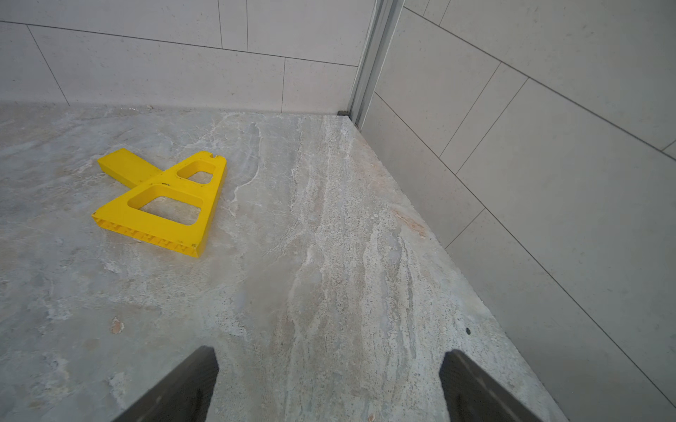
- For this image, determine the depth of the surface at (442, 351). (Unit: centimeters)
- 22.1 centimeters.
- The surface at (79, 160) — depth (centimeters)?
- It's roughly 27.7 centimeters from the lens.
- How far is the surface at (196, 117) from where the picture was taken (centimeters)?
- It's roughly 37.8 centimeters from the lens.
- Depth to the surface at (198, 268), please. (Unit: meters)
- 0.223 meters.
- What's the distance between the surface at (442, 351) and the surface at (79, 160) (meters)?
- That's roughly 0.441 meters.
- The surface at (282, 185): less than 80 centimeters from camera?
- yes
